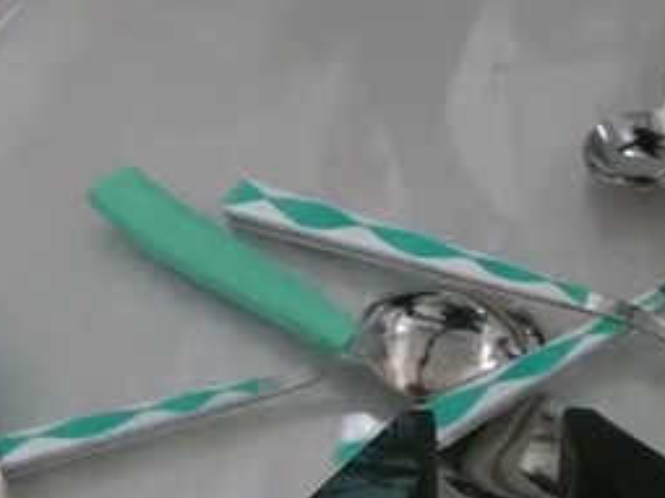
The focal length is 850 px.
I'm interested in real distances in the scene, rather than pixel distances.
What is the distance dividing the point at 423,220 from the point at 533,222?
0.114 feet

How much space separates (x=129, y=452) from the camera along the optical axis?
22.6 cm

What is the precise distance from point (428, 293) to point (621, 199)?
0.078 metres

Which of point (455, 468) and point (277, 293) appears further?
point (277, 293)

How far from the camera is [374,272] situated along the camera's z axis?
10.19 inches

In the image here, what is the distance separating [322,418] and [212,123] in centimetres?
14.0

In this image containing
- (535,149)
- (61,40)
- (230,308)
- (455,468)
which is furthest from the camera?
(61,40)

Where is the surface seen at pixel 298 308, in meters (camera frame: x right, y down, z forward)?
(-0.009, 0.017, 0.239)

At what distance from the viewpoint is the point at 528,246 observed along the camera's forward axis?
0.845 feet

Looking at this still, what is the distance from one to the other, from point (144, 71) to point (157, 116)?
0.031 m

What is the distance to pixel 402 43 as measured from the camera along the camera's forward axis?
1.135 feet

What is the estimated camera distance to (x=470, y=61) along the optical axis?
1.083 ft

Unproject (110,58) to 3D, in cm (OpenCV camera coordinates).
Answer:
(-9.0, -7.8, 36.3)

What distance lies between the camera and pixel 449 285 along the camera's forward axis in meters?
0.241

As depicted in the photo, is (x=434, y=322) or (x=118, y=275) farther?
(x=118, y=275)

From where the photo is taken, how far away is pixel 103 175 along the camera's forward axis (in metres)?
0.309

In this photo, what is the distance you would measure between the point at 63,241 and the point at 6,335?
0.040m

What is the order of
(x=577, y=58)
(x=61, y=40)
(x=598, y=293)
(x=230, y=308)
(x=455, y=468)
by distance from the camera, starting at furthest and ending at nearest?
(x=61, y=40) > (x=577, y=58) > (x=230, y=308) > (x=598, y=293) > (x=455, y=468)

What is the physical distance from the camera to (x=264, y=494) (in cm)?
21.1

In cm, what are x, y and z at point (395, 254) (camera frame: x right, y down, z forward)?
(1.9, 0.2, 24.6)

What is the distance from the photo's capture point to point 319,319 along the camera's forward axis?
0.235 metres

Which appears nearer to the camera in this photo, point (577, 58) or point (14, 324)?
point (14, 324)

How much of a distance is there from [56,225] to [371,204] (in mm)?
106
